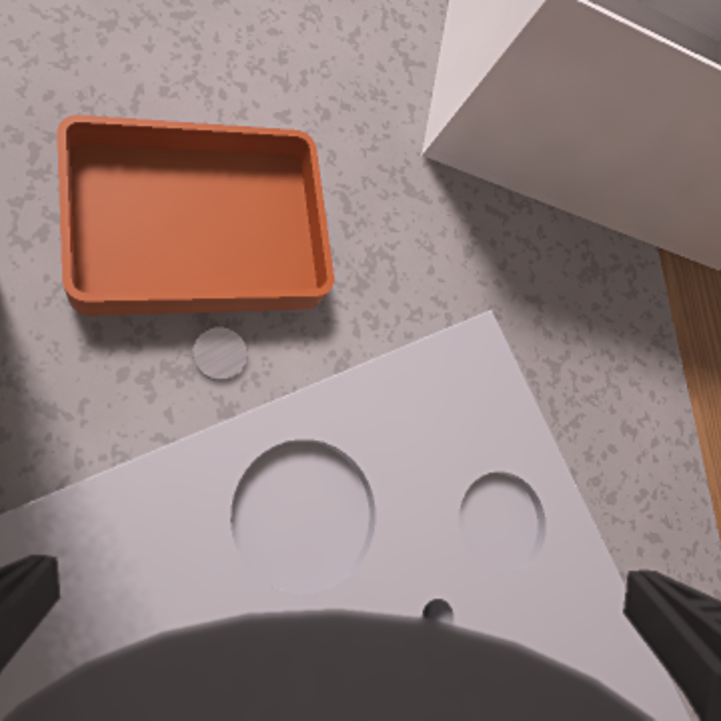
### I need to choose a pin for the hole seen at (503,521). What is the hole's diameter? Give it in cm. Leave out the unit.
3.3

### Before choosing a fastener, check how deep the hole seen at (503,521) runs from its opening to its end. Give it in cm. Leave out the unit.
0.4

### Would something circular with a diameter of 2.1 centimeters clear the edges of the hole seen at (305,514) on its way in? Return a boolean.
True

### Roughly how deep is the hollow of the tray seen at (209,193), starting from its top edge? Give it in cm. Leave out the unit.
1.2

